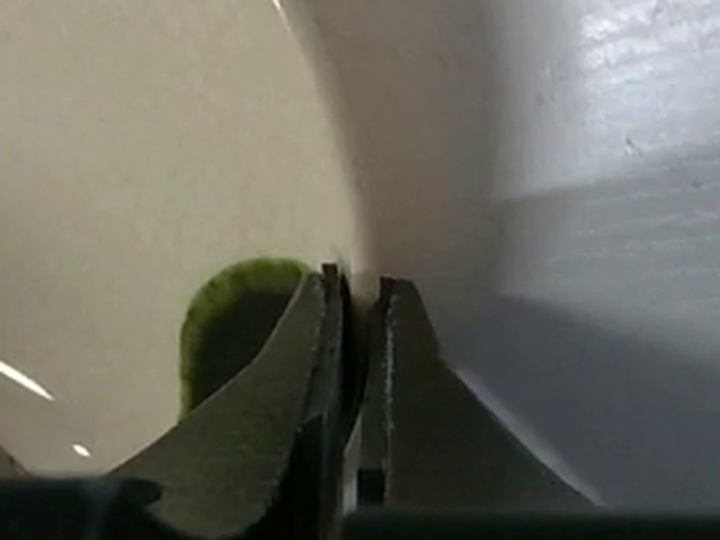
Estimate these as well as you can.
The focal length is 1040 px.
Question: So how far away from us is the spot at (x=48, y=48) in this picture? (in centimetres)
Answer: 18.3 cm

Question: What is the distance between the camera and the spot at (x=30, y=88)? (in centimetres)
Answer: 19.1 cm

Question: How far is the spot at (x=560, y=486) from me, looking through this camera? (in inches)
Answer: 3.1 in

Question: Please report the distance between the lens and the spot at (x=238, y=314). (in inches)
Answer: 6.9 in

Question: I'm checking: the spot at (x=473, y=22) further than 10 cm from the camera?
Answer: yes

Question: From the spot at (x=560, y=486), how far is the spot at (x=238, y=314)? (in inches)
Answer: 4.1 in

